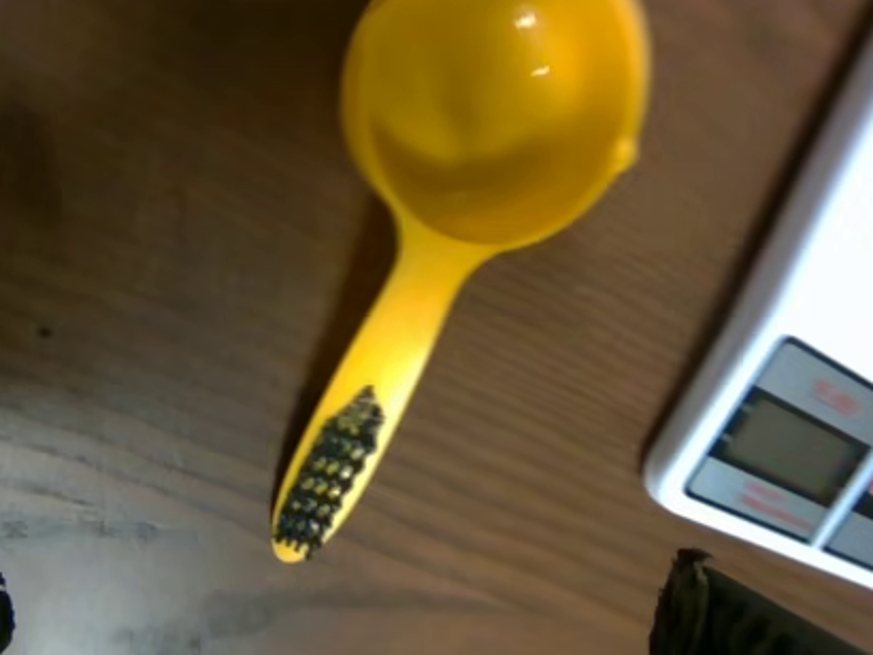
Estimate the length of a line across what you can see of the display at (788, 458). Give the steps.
Actual size ≈ 2.2 cm
Opposite edges: (776, 483), (809, 419)
Size in the image = √((809 - 776)² + (483 - 419)²) = 72 px
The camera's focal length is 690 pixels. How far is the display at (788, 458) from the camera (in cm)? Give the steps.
Distance from the camera = focal length × actual size / size in the image = 690 × 2.2 / 72 = 21.1 cm
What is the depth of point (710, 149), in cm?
20.0
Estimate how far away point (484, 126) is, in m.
0.169
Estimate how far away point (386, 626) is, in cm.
20.3
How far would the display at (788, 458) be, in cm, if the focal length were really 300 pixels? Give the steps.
Distance from the camera = focal length × actual size / size in the image = 300 × 2.2 / 72 = 9.2 cm
